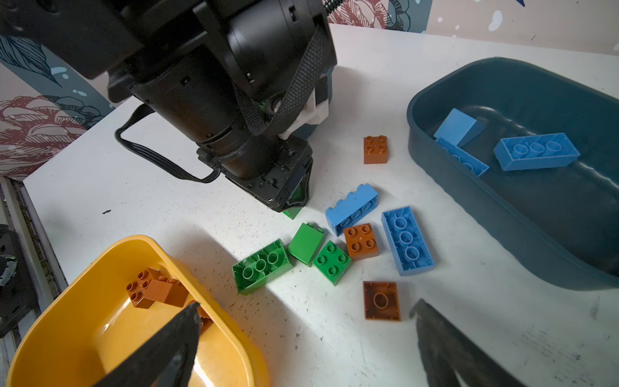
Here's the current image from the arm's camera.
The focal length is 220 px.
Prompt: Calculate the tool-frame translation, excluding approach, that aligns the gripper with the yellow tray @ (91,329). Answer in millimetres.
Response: Move 259 mm left and 170 mm down.

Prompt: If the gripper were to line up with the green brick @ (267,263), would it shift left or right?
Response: Pretty sure it's left.

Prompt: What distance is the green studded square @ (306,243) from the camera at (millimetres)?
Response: Around 258 mm.

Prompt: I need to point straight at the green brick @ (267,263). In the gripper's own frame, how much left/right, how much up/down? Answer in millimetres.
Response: Move the gripper 45 mm left and 99 mm down.

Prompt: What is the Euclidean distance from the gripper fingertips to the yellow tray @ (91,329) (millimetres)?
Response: About 327 mm.

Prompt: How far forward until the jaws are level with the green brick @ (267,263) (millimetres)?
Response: About 129 mm along the axis.

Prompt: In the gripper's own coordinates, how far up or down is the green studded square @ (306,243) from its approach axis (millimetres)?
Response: It's 82 mm down.

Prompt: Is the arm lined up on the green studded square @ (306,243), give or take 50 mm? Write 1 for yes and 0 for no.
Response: 0

